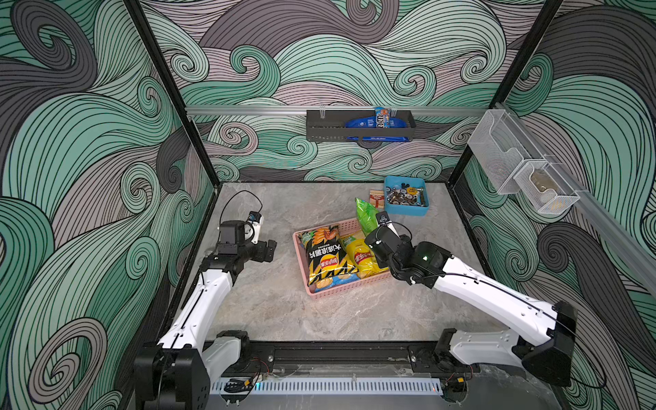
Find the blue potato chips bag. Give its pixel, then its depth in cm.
(339, 281), 86.5 cm
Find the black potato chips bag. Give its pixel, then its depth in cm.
(328, 257), 82.7 cm
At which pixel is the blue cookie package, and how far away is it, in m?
(365, 122), 0.947 m
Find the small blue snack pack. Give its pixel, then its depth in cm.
(382, 115), 92.5 cm
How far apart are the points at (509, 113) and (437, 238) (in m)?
0.519
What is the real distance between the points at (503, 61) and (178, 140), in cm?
121.0
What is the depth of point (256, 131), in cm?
106.6
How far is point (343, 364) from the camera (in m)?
0.741
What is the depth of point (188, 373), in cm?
38.1
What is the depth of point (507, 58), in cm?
83.7
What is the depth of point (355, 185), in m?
1.241
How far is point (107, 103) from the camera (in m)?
0.649
